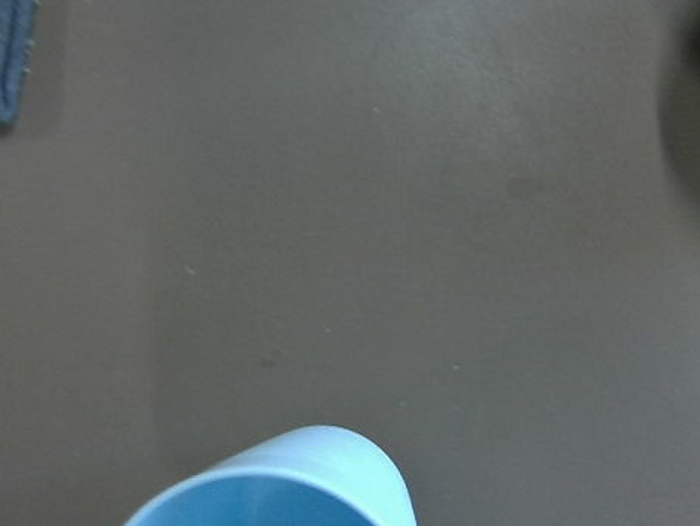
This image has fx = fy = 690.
Judging by eye, the surface at x=476, y=450 is 24 cm from the camera.
The camera's distance to the surface at x=354, y=266 comes out to 25 cm.
A string stretched from the surface at x=94, y=438 to the surface at x=691, y=41 would measure 27 cm.
The surface at x=482, y=111 is at a depth of 26 cm.
In camera coordinates, the surface at x=215, y=20 has a depth of 27 cm.
Along the camera's viewing axis, the surface at x=691, y=41 is 26 cm out.
